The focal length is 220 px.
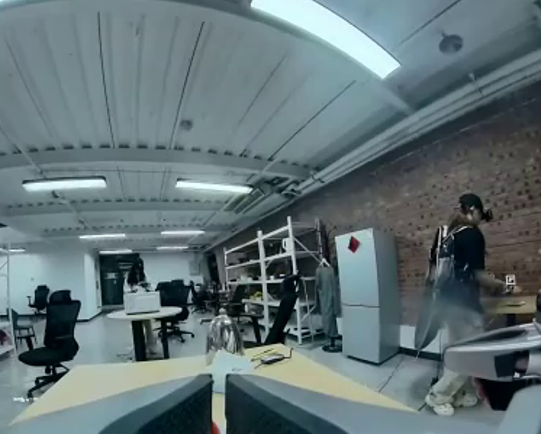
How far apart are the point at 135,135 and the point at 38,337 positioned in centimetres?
454.3

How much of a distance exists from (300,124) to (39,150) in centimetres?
324.7

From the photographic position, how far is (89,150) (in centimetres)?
216.2

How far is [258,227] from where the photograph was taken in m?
5.405

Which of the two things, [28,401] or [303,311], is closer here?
[28,401]

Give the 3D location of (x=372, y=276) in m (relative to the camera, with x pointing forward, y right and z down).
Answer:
(2.330, 1.129, 0.601)

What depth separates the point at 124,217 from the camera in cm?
427.8

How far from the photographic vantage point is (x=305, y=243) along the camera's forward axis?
4085mm

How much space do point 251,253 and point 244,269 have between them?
0.464 m

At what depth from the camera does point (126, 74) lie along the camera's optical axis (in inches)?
61.57

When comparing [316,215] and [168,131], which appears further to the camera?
[316,215]

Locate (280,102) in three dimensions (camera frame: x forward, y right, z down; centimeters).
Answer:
(237.2, 14.1, -123.1)

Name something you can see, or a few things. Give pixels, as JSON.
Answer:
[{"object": "person", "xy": [459, 286]}]

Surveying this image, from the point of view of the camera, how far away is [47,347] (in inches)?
50.32

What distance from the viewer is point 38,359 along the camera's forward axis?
1002 millimetres

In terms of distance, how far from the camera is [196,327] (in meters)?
4.219

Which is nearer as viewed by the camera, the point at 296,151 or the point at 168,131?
the point at 168,131

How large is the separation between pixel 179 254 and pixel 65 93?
14.371 ft
